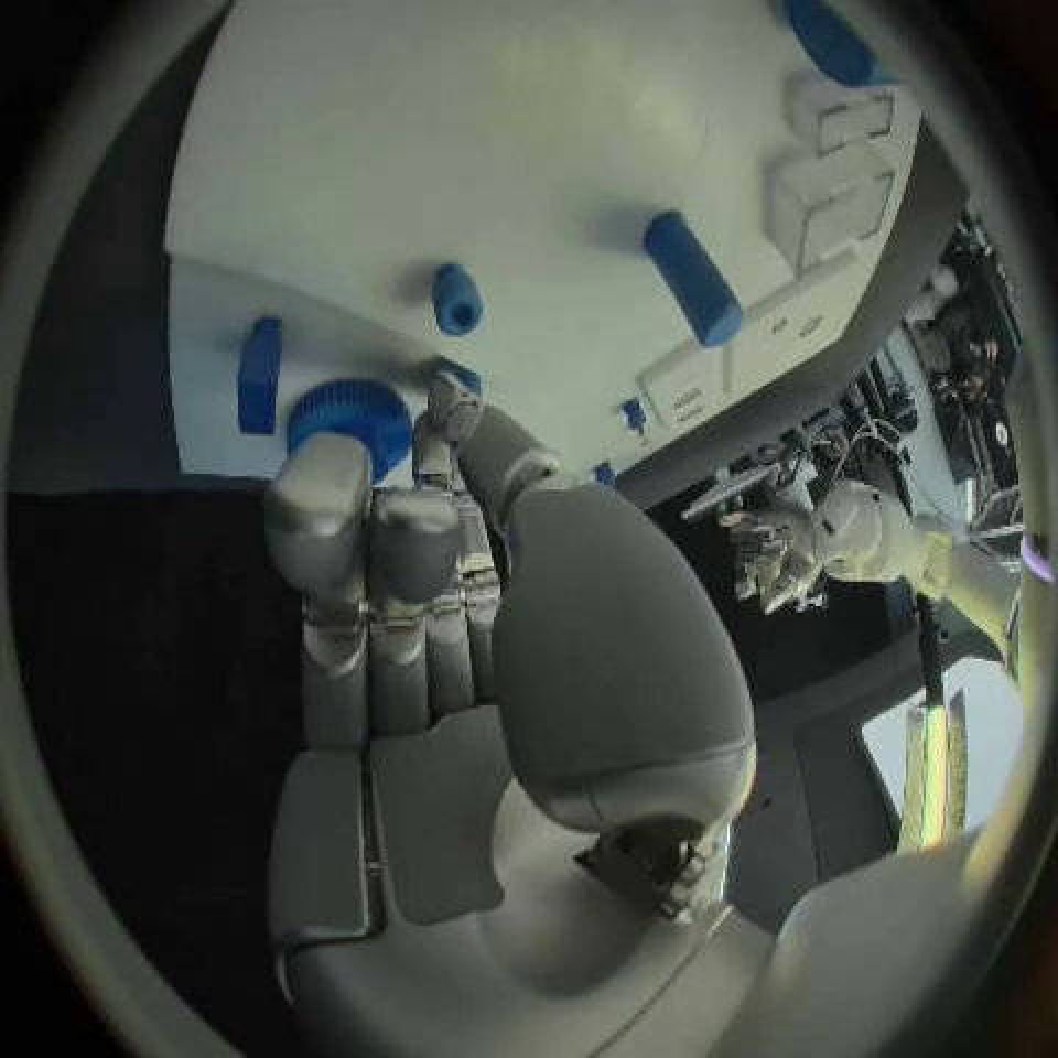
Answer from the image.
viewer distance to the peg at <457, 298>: 6.4 centimeters.
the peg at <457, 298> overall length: 1.8 centimeters.
